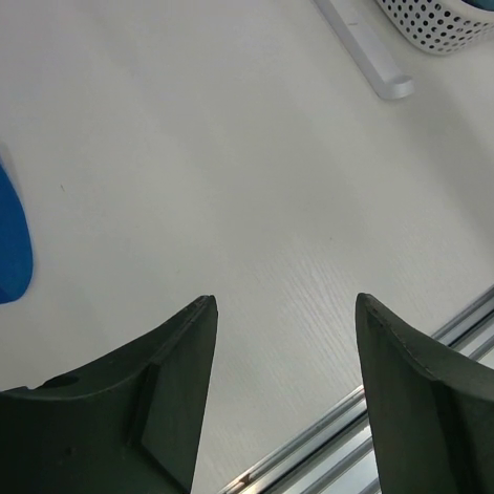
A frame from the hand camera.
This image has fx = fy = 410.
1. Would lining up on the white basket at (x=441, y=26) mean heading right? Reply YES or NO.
YES
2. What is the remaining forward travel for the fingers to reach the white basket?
approx. 37.9 cm
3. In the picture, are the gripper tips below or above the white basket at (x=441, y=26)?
below
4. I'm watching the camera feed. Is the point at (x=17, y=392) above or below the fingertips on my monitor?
below
